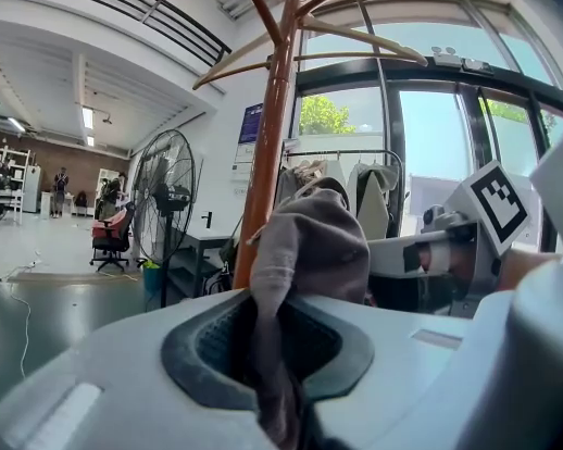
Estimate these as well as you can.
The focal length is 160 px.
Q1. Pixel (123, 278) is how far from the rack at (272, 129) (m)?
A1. 2.56 m

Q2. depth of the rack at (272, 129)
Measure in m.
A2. 0.17 m

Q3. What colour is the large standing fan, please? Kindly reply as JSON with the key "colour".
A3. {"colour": "black"}

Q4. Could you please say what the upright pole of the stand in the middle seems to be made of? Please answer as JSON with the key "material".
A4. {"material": "wood"}

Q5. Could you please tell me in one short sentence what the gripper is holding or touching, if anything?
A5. The gripper is holding a piece of soft fabric that looks like a garment.

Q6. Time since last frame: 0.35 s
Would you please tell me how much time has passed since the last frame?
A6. 0.35 s

